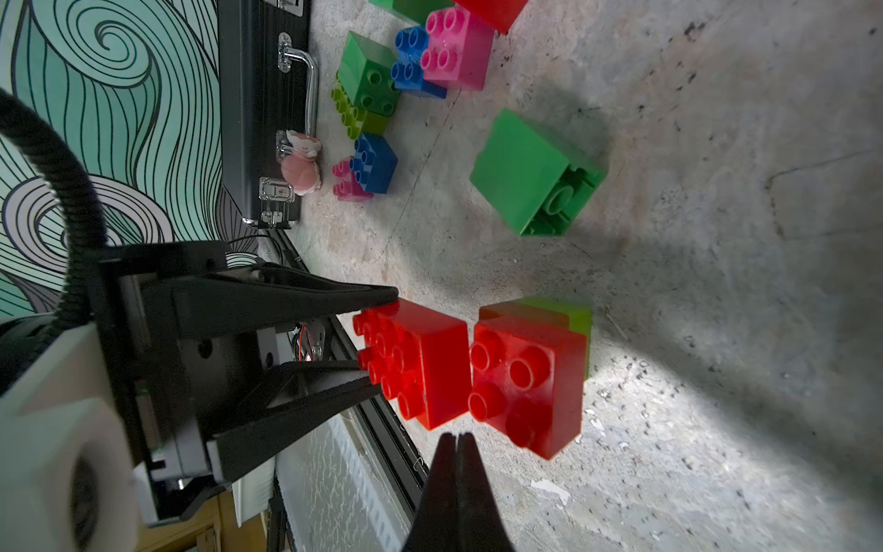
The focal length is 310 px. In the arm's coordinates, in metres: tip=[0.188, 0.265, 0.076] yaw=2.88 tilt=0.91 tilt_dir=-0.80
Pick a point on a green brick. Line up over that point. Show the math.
Green brick: at (535, 177)
Going straight down, the gripper lands at: (570, 386)
Error right in the image ≈ 0.003 m
Error up in the image ≈ 0.084 m
Image right, in the arm's axes = (cos(yaw), sin(yaw)) = (cos(2.88), sin(2.88)) = (-0.966, 0.259)
Image up, in the arm's axes = (-sin(yaw), cos(yaw)) = (-0.259, -0.966)
Move = error right × image right + error up × image up = 0.003 × (-0.966, 0.259) + 0.084 × (-0.259, -0.966) = (-0.025, -0.080) m
Target = tip + move = (0.188, 0.265) + (-0.025, -0.080) = (0.163, 0.185) m
Length of the move = √((-0.025)² + (-0.080)²) = 0.084 m
Already lined up (within 0.02 m)? 0.084 ≥ 0.02, so no
